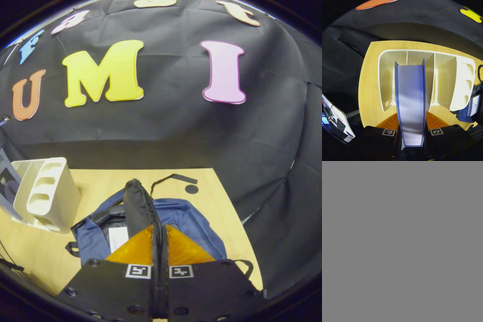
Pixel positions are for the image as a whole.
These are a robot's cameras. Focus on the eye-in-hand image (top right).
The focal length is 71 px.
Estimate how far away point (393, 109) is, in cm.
33.1
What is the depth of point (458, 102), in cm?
22.2
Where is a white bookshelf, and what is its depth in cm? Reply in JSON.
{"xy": [462, 85], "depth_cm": 21.1}
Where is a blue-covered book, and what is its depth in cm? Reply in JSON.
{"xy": [411, 100], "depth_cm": 10.0}
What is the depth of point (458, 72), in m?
0.20
